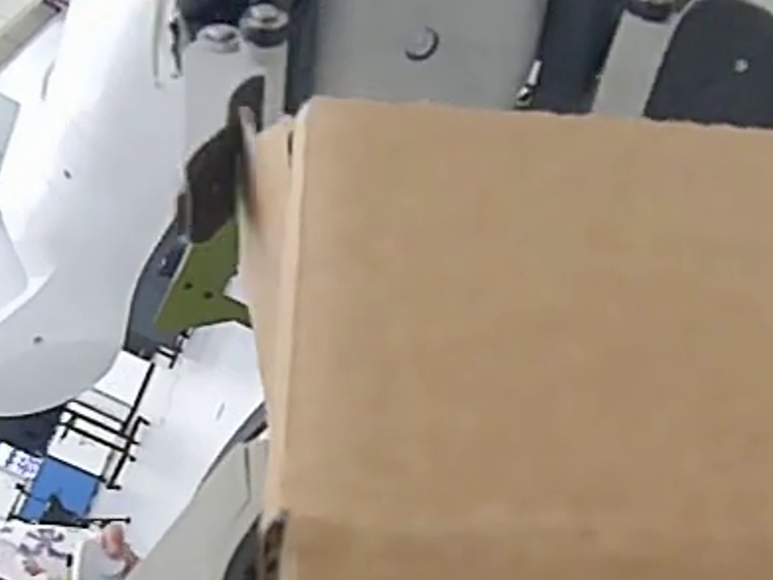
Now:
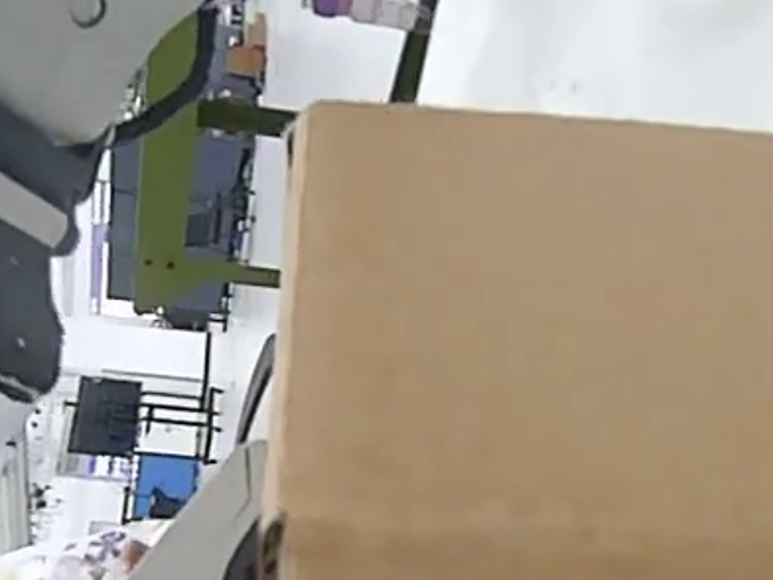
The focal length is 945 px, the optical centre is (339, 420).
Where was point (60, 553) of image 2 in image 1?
[2, 526]
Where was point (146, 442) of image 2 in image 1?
[58, 448]
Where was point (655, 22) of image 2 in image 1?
out of view
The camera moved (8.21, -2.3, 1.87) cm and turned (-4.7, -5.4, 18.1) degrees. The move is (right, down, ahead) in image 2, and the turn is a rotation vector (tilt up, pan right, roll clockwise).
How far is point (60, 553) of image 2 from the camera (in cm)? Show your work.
In image 1: (2, 526)
Lens distortion: small
With the camera's turn undone = (2, 526) rotated by (4.7, 5.4, -18.1) degrees = (136, 530)
Shift in x = 136 − 60 = 76 px
Pixels from centre = 136 − 339 = -203 px
Depth = (focal length × move right − pixels from centre × move ahead) / shift = (945 × 8.21 − (-203) × 1.87) / 76 = (7758.45 − (-379.61)) / 76 = 8138.06 / 76 = 107.1 cm
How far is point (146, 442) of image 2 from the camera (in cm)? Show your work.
In image 1: (58, 448)
Lens distortion: small
With the camera's turn undone = (58, 448) rotated by (4.7, 5.4, -18.1) degrees = (162, 442)
Shift in x = 162 − 146 = 16 px
Pixels from centre = 162 − 339 = -177 px
Depth = (focal length × move right − pixels from centre × move ahead) / shift = (945 × 8.21 − (-177) × 1.87) / 16 = (7758.45 − (-330.99)) / 16 = 8089.44 / 16 = 505.6 cm
